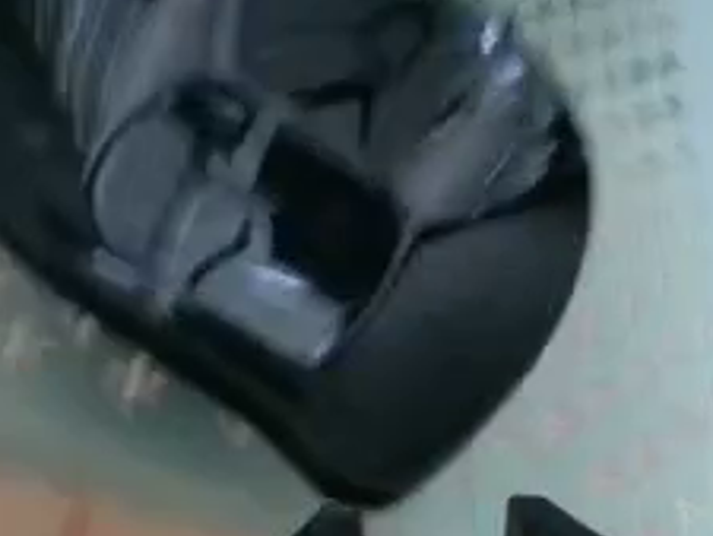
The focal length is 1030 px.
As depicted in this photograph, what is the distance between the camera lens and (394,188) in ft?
0.431

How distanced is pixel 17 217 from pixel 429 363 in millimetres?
48

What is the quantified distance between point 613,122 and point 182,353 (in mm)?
136

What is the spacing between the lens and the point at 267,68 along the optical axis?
0.137m

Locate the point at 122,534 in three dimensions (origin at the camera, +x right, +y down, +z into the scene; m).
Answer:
(-0.062, 0.071, 0.264)

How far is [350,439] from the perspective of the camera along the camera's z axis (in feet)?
0.346

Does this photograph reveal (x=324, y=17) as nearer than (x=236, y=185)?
No

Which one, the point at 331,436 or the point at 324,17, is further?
the point at 324,17

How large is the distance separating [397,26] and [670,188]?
8.6 centimetres

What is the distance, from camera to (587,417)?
6.39 inches

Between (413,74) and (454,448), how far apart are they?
57 mm

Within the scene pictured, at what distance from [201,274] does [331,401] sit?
20 mm

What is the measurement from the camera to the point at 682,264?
0.643 feet

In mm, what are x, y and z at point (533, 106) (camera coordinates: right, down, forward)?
(25, -22, 146)

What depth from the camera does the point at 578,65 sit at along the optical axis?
22.6 centimetres

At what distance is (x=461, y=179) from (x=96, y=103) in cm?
4.7

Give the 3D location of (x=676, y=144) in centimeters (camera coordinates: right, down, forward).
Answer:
(6.7, -2.6, 22.1)

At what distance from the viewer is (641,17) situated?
0.249 meters

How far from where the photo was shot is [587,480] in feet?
0.505

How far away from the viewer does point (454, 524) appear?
14.0cm
